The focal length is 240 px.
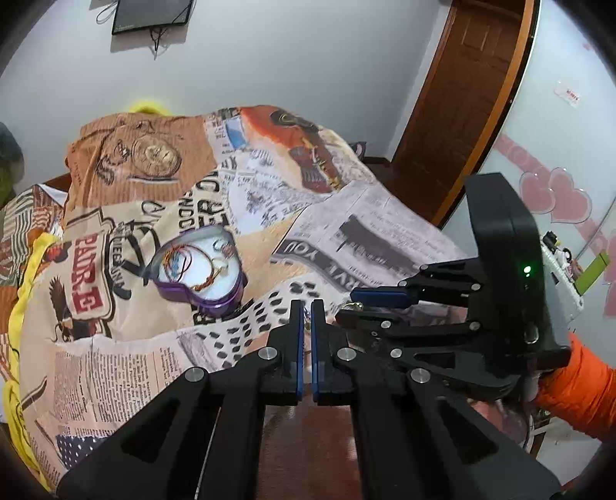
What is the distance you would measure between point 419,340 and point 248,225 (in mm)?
251

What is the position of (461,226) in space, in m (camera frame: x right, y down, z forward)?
(0.841, -0.116, 1.109)

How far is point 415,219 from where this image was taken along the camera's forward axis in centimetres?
38.7

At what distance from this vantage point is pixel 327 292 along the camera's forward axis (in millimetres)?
219

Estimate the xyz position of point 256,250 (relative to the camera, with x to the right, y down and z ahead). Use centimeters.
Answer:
(-6.2, 0.3, 28.1)

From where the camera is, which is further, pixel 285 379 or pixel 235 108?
pixel 235 108

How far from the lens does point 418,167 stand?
1.832 m

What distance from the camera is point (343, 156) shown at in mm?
591

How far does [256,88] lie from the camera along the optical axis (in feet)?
3.717

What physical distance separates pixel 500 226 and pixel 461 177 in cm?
124.7

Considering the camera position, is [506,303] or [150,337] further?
[150,337]

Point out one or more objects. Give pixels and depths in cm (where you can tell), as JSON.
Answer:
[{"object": "purple heart-shaped tin", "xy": [200, 265], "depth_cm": 22.8}, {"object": "brown door", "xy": [462, 107], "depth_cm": 130.3}, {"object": "newspaper-print bedspread", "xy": [115, 365]}]

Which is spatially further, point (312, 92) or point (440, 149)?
point (440, 149)

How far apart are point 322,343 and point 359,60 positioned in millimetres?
1806

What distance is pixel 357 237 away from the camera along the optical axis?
0.309 m

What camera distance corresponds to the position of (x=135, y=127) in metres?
0.390

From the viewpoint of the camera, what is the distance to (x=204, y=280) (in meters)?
0.216

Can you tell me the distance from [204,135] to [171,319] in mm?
567
